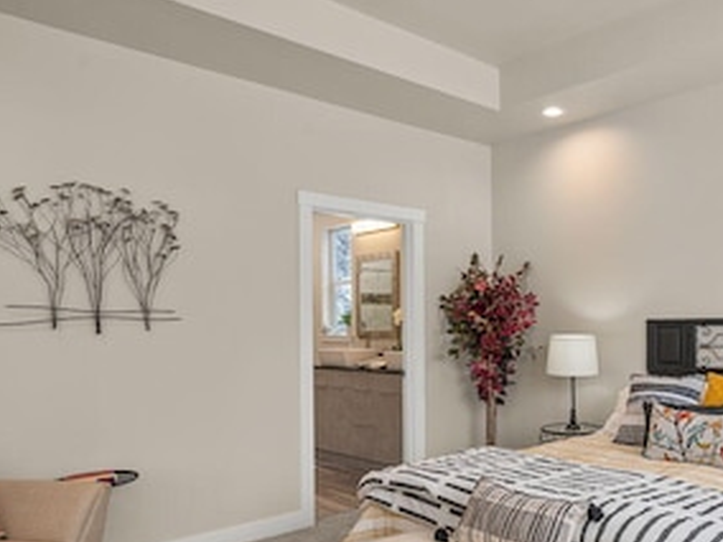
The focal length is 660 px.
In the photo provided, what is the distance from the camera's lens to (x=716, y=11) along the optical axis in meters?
3.27

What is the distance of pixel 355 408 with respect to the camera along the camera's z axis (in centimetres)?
617

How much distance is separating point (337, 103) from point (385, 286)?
2434 millimetres

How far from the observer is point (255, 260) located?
432 cm

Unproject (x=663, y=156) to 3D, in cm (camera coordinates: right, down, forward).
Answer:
(200, -76, 409)

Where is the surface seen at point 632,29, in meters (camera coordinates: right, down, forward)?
(1.59, -1.40, 3.68)

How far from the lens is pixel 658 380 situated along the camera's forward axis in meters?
3.58

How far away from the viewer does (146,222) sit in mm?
3965

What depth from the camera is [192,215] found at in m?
4.12

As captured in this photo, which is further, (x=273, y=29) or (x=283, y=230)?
(x=283, y=230)

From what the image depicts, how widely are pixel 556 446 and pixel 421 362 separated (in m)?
1.65

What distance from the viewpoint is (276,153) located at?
4421mm

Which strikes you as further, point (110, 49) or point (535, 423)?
point (535, 423)

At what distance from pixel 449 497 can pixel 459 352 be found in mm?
2607

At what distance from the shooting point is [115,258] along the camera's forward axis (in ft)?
12.7

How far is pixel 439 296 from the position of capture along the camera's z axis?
200 inches

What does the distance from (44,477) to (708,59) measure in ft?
13.6

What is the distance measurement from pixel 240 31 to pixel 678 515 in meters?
3.05

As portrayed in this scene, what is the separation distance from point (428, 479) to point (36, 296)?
2.20m

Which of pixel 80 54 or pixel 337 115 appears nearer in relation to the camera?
pixel 80 54

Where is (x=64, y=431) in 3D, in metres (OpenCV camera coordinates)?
(-1.43, 0.83, 3.67)
